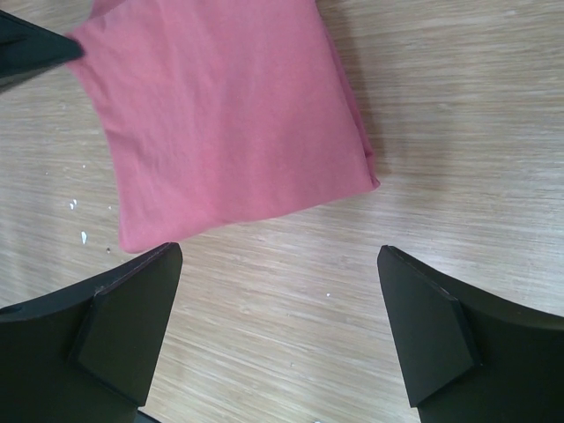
(1) What is the range offset of the spot at pixel 132,189 behind the spot at pixel 486,364? (in centimeters)
Solution: Roughly 22.5 cm
(2) What's the depth to the spot at pixel 198,330? (in centimeters)
Solution: Roughly 35.9 cm
(3) Along the viewing direction, how far away is the spot at pixel 42,286? (in centimeters)
Solution: Roughly 49.7 cm
(4) So how far is the spot at pixel 230,227 from the spot at pixel 132,189? (in centimeters)
Solution: Roughly 9.0 cm
(5) Give the depth of the spot at pixel 230,227 relative to the camera. (in centimeters)
Solution: Roughly 31.4 cm
